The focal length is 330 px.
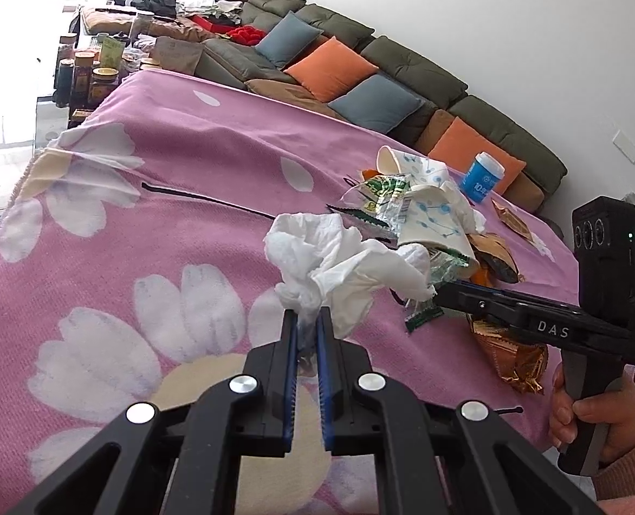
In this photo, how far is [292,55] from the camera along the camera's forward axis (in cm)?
187.3

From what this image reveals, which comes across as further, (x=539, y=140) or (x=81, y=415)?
(x=539, y=140)

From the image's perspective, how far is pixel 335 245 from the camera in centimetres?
13.9

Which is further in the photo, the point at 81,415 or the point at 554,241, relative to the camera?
the point at 554,241

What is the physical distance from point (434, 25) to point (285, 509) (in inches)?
88.69

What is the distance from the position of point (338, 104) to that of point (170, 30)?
4.071 ft

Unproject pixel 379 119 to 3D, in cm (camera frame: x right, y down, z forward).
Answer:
(31.5, -68.2, 154.4)

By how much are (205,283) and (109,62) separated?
1090 mm

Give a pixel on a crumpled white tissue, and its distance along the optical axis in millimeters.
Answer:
[333,258], 135 millimeters

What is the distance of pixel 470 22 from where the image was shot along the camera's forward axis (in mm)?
1447

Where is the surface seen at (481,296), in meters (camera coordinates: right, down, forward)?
(0.111, 0.028, 0.206)

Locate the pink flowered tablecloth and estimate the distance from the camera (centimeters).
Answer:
(193, 184), 20.6 centimeters

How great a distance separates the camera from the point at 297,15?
1.99 m

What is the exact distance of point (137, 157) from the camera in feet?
0.64

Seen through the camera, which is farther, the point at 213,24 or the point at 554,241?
the point at 213,24

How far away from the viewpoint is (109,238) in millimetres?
145

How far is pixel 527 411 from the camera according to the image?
0.20 metres

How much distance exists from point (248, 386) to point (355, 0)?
2.66 metres

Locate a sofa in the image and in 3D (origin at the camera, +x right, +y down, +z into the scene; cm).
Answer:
(409,64), at (54.3, -110.3, 163.9)

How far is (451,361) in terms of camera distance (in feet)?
0.67
